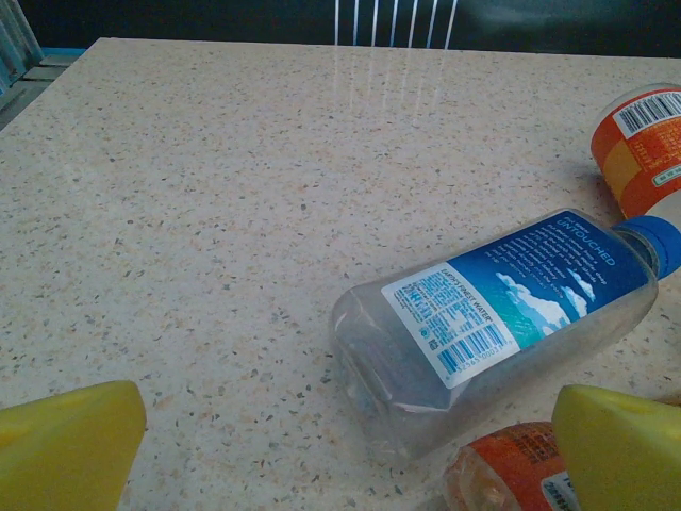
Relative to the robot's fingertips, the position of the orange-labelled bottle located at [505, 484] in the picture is lower.
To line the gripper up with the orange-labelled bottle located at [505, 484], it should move 38 millimetres right and 19 millimetres down.
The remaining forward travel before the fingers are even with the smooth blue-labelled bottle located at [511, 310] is 47 millimetres.
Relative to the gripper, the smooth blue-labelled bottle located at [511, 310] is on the right.
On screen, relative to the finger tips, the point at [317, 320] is higher.
